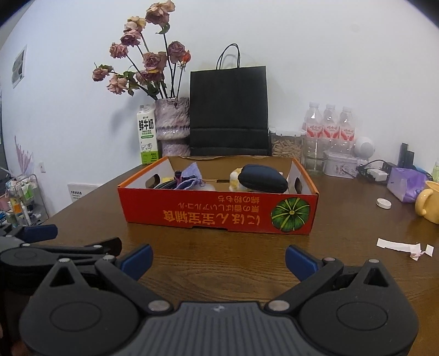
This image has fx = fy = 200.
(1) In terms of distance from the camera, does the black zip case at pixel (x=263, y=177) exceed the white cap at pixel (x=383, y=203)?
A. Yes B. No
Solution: B
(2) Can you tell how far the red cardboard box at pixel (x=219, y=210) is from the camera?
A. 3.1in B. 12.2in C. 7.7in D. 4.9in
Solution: B
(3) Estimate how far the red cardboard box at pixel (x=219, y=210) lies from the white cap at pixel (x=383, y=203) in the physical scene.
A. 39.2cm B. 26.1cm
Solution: A
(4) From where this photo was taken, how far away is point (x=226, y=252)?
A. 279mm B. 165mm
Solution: A
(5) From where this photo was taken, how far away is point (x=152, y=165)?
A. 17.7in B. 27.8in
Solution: A
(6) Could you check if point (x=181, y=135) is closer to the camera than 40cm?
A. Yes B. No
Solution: B
